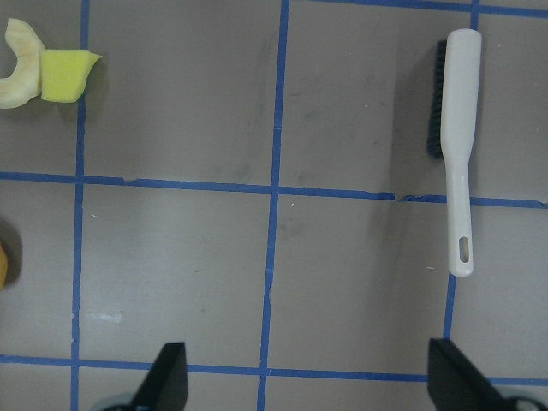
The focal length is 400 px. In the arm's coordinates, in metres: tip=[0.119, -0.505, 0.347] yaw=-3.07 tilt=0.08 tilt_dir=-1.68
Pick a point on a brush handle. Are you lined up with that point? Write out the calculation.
Brush handle: pixel (461, 72)
Spot straight below the gripper: (282, 247)
Gap right in the picture ≈ 0.204 m
Gap up in the picture ≈ 0.202 m
Picture right, in the arm's axes = (cos(yaw), sin(yaw)) = (cos(-3.07), sin(-3.07)) = (-0.997, -0.072)
Picture up, in the arm's axes = (-sin(yaw), cos(yaw)) = (0.072, -0.997)
Move = gap right * picture right + gap up * picture up = 0.204 * (-0.997, -0.072) + 0.202 * (0.072, -0.997) = (-0.189, -0.216) m
Goal = tip + move = (0.119, -0.505) + (-0.189, -0.216) = (-0.070, -0.721) m
Length of the move = sqrt((-0.189)^2 + (-0.216)^2) = 0.287 m
Lined up (within 0.02 m)? 0.287 >= 0.02, so no
